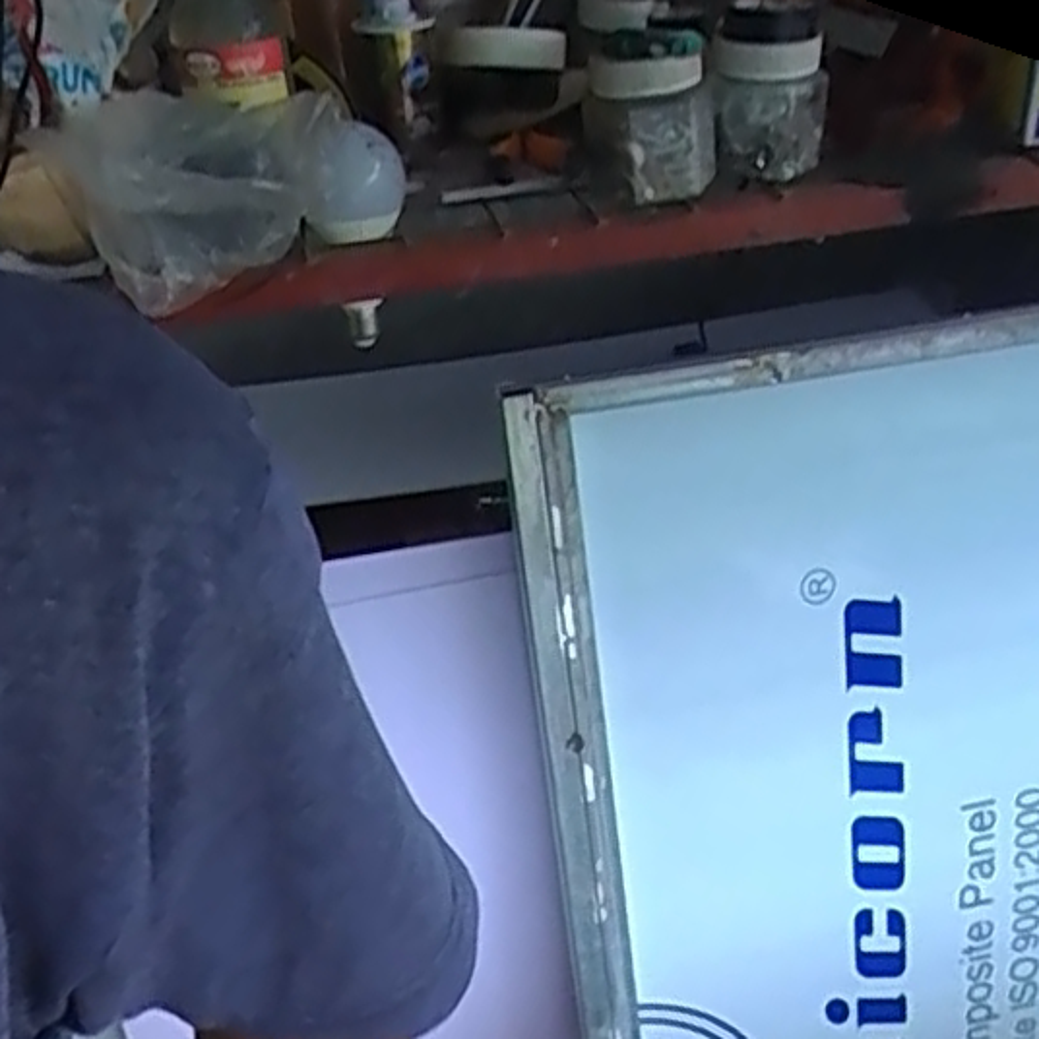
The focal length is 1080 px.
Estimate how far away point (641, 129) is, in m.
0.60
